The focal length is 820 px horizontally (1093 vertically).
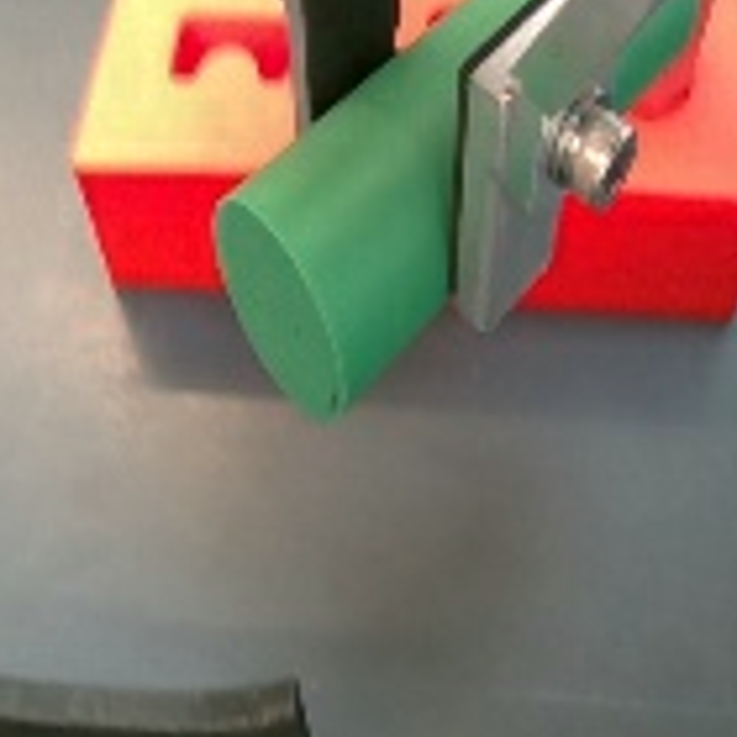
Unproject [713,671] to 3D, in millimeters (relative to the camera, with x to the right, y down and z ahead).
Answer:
(103, 68, 243)

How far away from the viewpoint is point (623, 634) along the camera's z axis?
249mm

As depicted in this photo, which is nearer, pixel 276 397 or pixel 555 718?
pixel 555 718

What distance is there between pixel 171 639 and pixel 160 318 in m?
0.092

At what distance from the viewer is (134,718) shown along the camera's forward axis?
0.184 m

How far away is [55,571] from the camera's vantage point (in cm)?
26.1

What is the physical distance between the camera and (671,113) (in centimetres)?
26.9

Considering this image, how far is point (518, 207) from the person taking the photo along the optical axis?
0.124 m

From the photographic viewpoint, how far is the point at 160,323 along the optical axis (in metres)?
0.299

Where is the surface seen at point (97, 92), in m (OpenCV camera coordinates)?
(-0.092, -0.071, 0.278)

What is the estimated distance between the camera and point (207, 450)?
27.8 cm

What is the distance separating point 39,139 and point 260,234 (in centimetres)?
24.5

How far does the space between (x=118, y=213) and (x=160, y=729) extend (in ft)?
0.474

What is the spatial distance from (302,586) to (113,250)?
0.374 feet

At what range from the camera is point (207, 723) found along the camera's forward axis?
0.179 meters

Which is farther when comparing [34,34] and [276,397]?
[34,34]

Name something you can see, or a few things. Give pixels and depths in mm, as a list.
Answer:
- red board (697, 207): 258 mm

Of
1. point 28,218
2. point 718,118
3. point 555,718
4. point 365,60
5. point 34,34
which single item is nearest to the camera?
point 365,60
